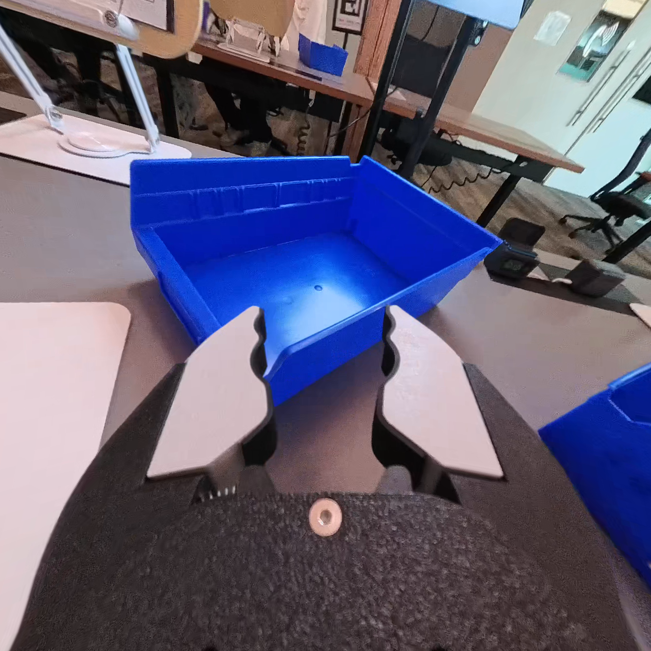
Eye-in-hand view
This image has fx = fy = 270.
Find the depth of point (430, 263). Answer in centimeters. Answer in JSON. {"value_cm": 34.2}
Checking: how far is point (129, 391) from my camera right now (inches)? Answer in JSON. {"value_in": 7.9}
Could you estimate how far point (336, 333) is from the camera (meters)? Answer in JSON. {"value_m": 0.160}
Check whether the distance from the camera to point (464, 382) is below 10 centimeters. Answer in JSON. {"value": true}
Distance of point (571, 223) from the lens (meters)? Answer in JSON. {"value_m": 3.307}
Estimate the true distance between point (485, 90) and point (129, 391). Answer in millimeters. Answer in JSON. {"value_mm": 5198}
